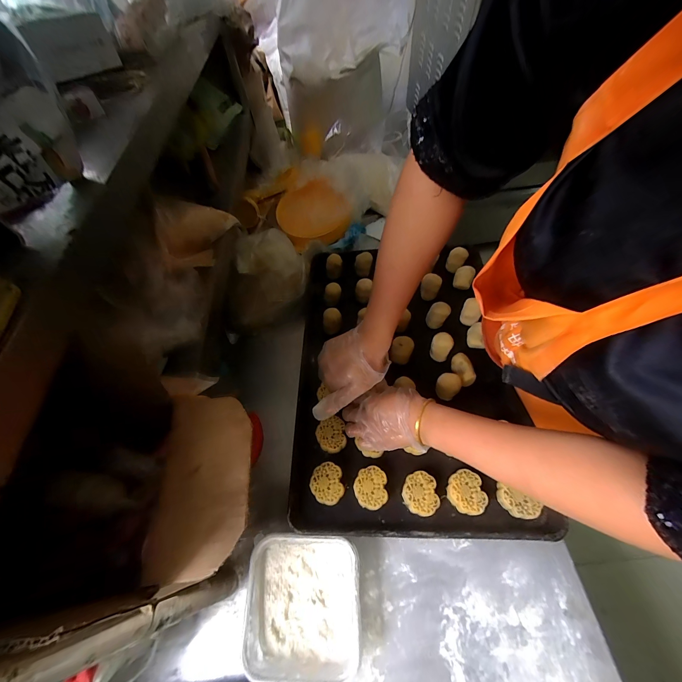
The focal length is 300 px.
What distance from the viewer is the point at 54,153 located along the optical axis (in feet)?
0.857

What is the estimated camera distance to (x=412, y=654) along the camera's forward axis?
0.417 m

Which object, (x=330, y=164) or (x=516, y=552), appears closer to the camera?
(x=516, y=552)

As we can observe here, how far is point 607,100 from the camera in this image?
17.0cm

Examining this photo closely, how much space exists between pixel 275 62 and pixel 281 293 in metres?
1.136

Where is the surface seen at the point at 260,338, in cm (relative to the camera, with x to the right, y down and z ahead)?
(-19.4, -0.6, 71.8)

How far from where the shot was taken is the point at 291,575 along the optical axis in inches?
17.82

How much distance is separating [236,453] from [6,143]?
30.9 cm

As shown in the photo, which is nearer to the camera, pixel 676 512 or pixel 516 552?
pixel 676 512

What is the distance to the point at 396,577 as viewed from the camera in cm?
46.1

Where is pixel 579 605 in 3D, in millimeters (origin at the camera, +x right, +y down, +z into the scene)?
(343, 381, 429)

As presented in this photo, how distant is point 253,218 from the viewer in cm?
85.3

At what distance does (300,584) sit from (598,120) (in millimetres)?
607

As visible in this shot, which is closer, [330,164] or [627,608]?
[330,164]

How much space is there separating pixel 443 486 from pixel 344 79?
1.148m

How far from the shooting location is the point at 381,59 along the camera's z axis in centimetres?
94.0

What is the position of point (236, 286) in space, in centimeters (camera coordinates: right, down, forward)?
(-24.0, -12.5, 68.5)

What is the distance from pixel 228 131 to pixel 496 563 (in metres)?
1.117

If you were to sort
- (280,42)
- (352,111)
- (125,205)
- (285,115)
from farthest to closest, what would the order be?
(285,115)
(352,111)
(280,42)
(125,205)

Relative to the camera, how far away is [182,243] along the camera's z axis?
1.598 ft

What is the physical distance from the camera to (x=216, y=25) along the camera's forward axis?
0.673 metres

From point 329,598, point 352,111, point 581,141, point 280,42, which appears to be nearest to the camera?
point 581,141
